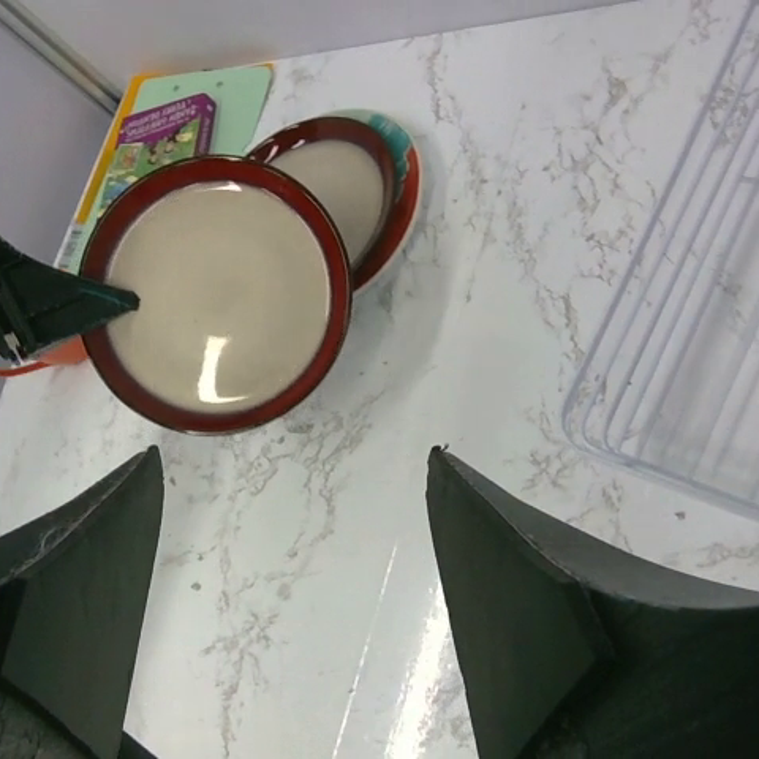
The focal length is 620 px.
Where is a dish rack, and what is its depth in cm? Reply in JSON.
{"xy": [690, 394], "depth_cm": 38.7}
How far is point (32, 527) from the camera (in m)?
0.099
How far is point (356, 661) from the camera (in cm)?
44.9
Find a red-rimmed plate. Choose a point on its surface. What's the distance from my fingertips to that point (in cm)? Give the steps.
Where the fingertips would meet: at (294, 467), depth ~ 14.9 cm
Red-rimmed plate: at (233, 260), depth ~ 47.0 cm
Forward = object depth - fingertip depth = 47.0 - 14.9 = 32.1 cm
Right of the fingertips ~ -5.1 cm
Down from the fingertips ~ -11.2 cm
Straight-line distance = sqrt(forward**2 + right**2 + down**2) = sqrt(32.1**2 + (-5.1)**2 + (-11.2)**2) = 34.4 cm
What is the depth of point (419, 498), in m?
0.460
